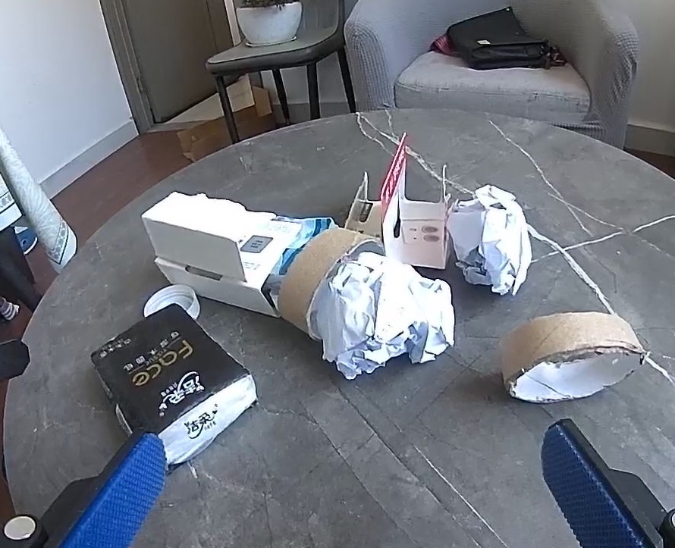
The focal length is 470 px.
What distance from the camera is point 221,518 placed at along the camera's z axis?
153 millimetres

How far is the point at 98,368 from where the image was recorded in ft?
0.636

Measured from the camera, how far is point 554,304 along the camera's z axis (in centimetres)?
21.3

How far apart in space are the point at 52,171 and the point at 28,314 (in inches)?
41.31

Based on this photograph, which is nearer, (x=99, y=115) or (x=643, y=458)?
(x=643, y=458)

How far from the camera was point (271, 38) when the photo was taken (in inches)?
55.00

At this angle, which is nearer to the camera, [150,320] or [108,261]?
[150,320]

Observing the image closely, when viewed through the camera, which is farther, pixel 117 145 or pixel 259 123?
pixel 117 145

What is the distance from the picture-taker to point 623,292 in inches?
8.28

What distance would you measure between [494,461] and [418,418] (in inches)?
1.42

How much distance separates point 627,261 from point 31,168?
7.496 feet

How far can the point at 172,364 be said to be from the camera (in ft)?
0.611

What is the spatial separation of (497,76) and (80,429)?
3.654 feet

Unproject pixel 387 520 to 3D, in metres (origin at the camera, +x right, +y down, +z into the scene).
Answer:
(0.017, 0.085, 0.145)

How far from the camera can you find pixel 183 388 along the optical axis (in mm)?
174

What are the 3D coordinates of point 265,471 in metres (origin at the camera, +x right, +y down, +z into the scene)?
(-0.028, 0.076, 0.168)

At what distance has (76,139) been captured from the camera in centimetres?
199.2

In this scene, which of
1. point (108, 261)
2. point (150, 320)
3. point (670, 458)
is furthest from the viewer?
point (108, 261)

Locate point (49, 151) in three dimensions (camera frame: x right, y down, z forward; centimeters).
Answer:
(-138.0, -59.9, 187.1)

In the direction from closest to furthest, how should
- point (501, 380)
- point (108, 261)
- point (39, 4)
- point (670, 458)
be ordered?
1. point (670, 458)
2. point (501, 380)
3. point (108, 261)
4. point (39, 4)

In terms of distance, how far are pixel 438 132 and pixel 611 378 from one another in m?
0.288

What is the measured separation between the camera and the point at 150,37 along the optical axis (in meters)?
2.194

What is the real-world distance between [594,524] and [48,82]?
240.4 cm
